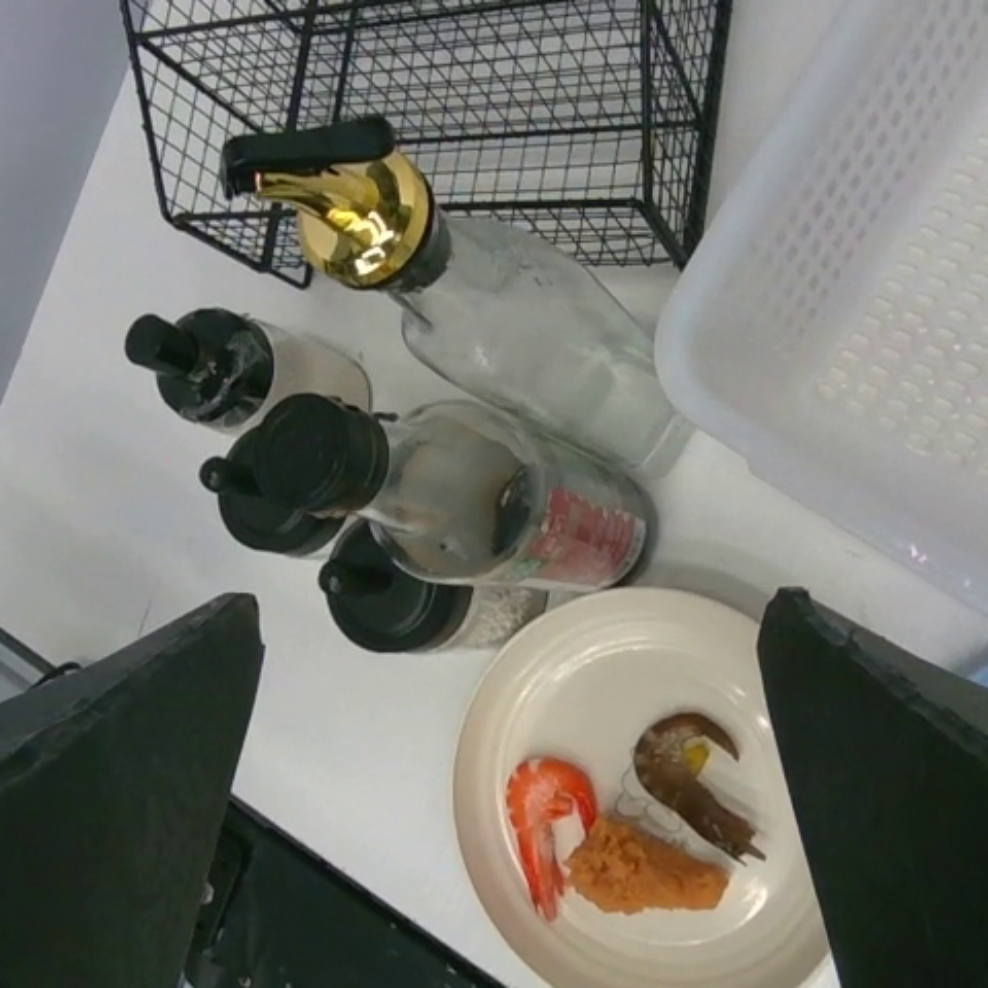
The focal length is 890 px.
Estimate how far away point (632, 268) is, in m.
0.469
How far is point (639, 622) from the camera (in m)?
0.435
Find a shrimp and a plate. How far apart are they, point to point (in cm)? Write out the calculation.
Shrimp: at (550, 791), depth ≈ 44.2 cm
Plate: at (634, 657), depth ≈ 43.8 cm
Difference across the image ≈ 7.9 cm
Depth difference = 44.2 - 43.8 = 0.4 cm
Total distance = √(difference across the image² + depth difference²) = √(7.9² + 0.4²) = 7.9 cm
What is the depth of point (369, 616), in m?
0.383
